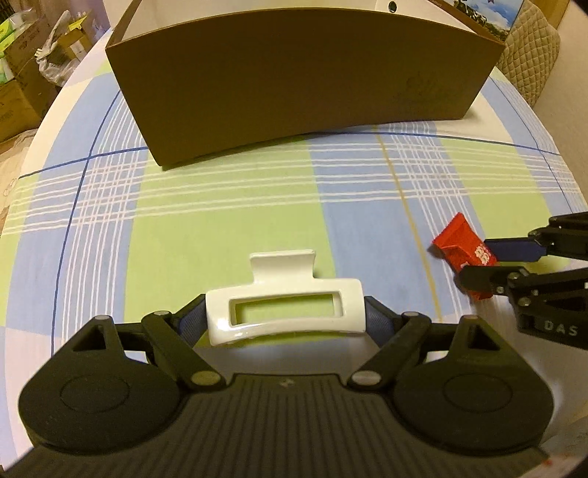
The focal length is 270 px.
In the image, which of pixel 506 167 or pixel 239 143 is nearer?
pixel 239 143

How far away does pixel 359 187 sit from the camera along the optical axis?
217mm

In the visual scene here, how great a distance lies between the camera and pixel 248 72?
157mm

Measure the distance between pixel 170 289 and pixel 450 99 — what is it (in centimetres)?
31.9

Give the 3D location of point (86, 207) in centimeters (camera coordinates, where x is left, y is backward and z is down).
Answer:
(18.0, -19.7, -2.4)

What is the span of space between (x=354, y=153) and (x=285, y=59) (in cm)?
10.8

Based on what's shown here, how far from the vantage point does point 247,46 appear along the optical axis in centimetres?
13.8

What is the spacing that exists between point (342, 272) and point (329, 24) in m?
0.17

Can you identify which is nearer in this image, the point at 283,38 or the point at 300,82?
the point at 283,38

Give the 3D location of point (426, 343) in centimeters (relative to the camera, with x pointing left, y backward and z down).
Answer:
(-5.1, -8.6, 4.0)

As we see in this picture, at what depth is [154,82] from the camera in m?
0.14

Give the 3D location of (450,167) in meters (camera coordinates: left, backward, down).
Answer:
(-0.163, -0.235, -0.068)

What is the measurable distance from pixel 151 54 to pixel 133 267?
0.14 m

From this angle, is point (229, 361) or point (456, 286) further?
point (456, 286)

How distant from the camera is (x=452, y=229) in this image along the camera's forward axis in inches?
7.21

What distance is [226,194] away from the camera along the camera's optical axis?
0.21m

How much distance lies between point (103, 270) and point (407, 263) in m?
0.23

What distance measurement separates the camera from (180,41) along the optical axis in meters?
0.12

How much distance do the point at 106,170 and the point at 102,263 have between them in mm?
96

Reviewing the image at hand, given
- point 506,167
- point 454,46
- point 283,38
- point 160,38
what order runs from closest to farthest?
point 160,38 → point 283,38 → point 454,46 → point 506,167

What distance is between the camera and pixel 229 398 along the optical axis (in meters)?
0.05

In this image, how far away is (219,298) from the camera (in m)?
0.14

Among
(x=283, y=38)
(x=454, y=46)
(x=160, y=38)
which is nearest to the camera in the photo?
(x=160, y=38)
